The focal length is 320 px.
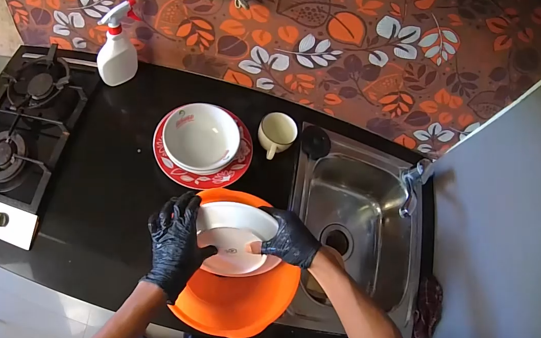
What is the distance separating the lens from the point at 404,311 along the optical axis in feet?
2.265

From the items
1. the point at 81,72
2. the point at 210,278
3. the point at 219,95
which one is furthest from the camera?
the point at 219,95

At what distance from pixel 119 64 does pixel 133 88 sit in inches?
4.83

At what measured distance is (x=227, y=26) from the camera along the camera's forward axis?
0.652m

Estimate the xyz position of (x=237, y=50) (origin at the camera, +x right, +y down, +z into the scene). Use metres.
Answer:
(-0.070, -0.287, 0.722)

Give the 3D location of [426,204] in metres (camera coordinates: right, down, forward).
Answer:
(0.469, 0.091, 0.850)

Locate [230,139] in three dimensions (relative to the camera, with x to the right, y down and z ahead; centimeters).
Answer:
(-8.4, -6.3, 66.7)

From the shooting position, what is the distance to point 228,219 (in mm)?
495

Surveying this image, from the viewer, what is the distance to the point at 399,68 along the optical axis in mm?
674

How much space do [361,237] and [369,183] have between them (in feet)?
0.716

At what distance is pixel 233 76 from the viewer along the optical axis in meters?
0.804

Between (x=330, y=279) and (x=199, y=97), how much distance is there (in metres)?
0.640

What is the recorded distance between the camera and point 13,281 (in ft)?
3.666

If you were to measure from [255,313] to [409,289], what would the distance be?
435 mm

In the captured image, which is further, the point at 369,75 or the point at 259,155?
the point at 259,155

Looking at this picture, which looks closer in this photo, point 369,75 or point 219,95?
point 369,75

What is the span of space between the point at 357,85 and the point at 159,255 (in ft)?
1.977

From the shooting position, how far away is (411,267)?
744mm

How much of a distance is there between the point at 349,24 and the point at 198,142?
0.414 metres

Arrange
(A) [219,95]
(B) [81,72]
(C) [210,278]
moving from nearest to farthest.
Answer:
(C) [210,278], (B) [81,72], (A) [219,95]

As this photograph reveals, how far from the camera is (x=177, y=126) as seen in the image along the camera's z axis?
650 millimetres

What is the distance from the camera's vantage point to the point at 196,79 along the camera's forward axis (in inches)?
32.84
